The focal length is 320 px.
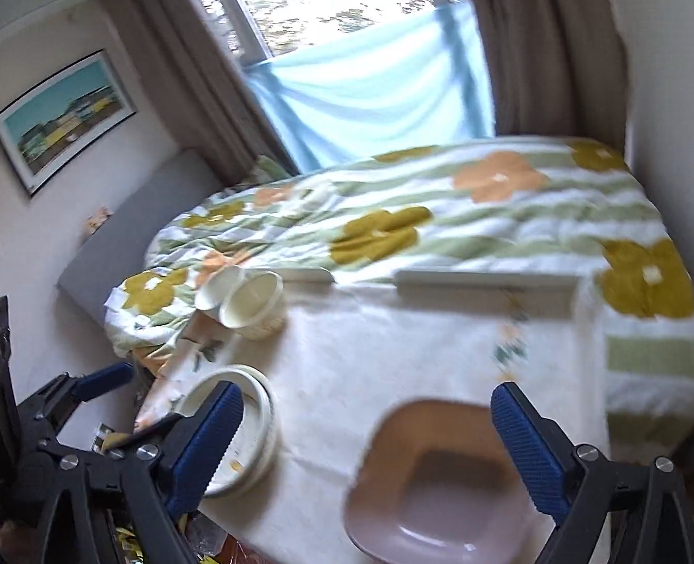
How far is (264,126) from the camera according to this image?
1539 mm

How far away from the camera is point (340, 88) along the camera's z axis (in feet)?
4.41

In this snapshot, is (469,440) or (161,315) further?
(161,315)

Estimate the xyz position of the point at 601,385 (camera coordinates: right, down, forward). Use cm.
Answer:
(22.1, 8.8, 19.9)

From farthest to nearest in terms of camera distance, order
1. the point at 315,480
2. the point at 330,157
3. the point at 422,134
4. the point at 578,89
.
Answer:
the point at 330,157
the point at 422,134
the point at 578,89
the point at 315,480

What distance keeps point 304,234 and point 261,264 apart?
175 millimetres

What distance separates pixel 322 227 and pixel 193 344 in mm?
615

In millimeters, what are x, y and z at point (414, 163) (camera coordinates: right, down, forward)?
(242, -440, 1092)

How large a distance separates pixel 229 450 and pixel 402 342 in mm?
275

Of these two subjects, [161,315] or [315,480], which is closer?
[315,480]

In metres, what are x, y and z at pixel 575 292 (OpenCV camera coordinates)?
(0.265, 0.008, 0.299)

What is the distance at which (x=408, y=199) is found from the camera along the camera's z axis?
37.76 inches

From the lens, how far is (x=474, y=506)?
0.688 ft

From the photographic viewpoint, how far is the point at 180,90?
52.76 inches

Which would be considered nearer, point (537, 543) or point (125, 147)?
point (537, 543)

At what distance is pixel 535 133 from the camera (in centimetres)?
105.1

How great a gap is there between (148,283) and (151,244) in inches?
12.72

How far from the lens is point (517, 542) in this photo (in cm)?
16.7

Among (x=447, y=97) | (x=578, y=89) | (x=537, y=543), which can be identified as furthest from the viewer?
(x=447, y=97)

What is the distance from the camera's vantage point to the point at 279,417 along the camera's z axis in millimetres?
376

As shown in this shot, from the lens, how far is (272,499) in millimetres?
294

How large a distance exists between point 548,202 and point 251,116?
1.49m

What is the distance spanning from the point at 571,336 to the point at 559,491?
0.983ft
